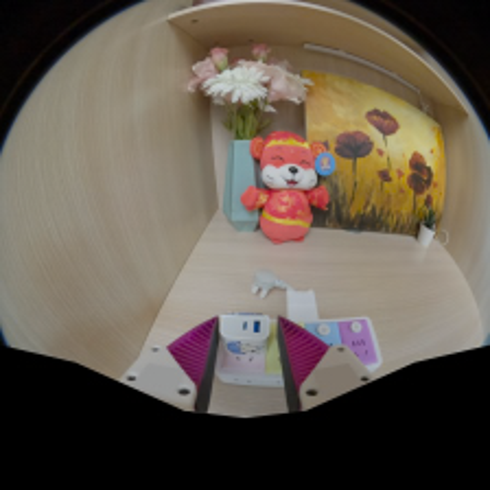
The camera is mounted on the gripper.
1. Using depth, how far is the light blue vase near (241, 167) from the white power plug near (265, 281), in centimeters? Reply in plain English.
approx 22.5 cm
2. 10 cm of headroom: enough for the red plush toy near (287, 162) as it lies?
no
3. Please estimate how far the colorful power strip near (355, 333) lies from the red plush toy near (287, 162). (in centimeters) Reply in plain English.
Looks like 29.2 cm.
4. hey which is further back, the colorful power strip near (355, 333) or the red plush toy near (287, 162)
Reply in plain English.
The red plush toy sits farther back.
